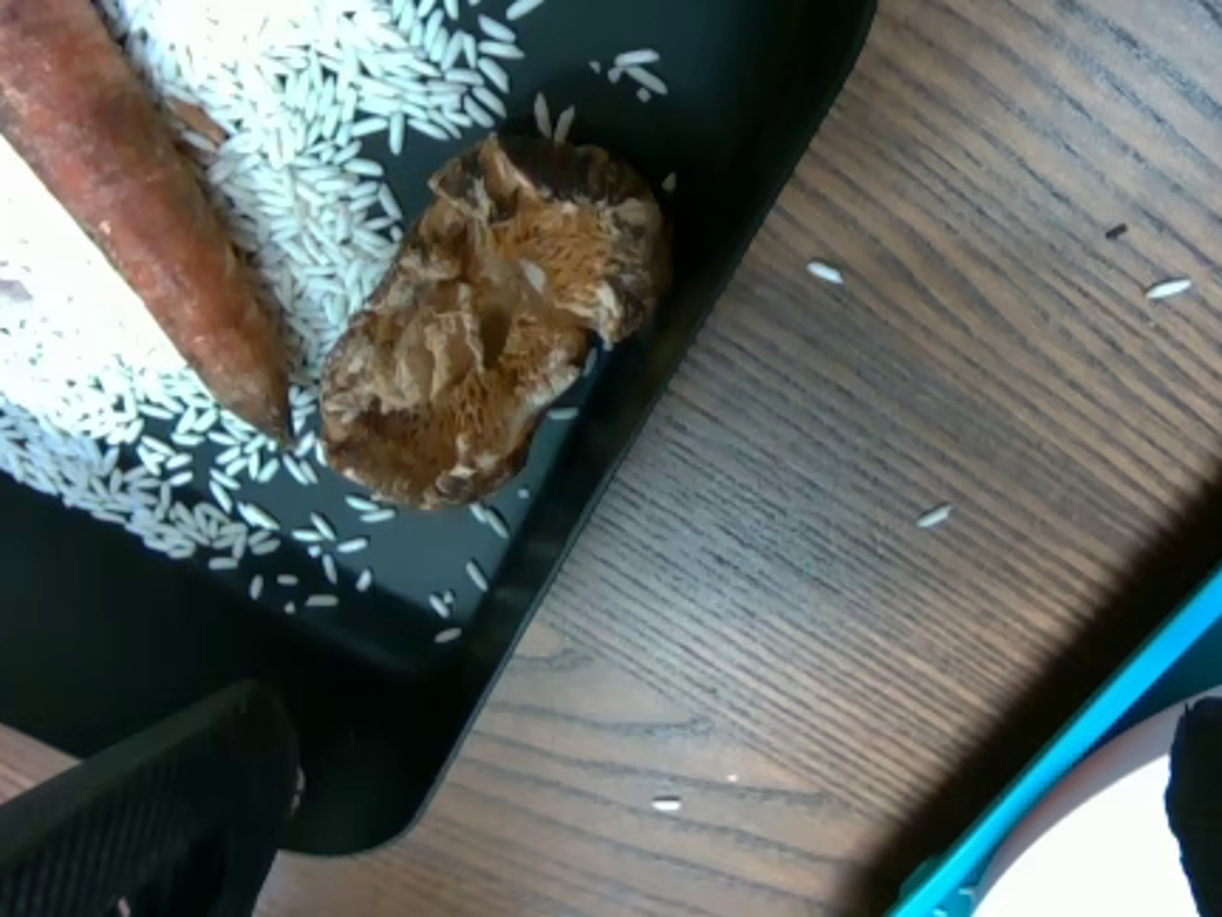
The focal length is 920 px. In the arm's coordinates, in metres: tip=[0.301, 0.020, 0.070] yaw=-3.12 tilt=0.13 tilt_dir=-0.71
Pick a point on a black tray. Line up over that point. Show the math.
Black tray: at (7, 601)
Going straight down, the gripper lands at: (771, 440)
Offset right in the picture ≈ -0.144 m
Offset up in the picture ≈ -0.033 m
Picture right, in the arm's axes = (cos(yaw), sin(yaw)) = (cos(-3.12), sin(-3.12)) = (-1.000, -0.022)
Picture up, in the arm's axes = (-sin(yaw), cos(yaw)) = (0.022, -1.000)
Move = offset right × picture right + offset up × picture up = -0.144 × (-1.000, -0.022) + (-0.033) × (0.022, -1.000) = (0.143, 0.036) m
Goal = tip + move = (0.301, 0.020) + (0.143, 0.036) = (0.444, 0.056) m
Length of the move = √(0.143² + 0.036²) = 0.147 m
Lined up before moving (within 0.02 m)? 0.147 ≥ 0.02, so no
